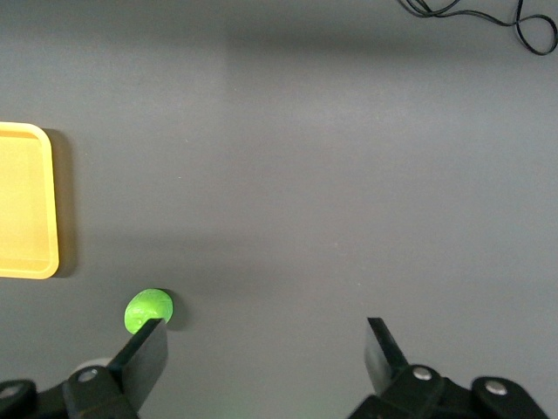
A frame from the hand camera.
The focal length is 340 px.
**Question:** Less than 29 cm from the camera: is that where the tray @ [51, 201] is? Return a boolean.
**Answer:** False

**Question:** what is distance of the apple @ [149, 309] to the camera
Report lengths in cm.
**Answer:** 55.8 cm.

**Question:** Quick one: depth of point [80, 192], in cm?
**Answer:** 58.4 cm.

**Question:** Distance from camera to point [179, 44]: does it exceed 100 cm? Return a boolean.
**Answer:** False

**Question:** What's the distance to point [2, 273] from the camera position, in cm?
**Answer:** 58.4 cm.

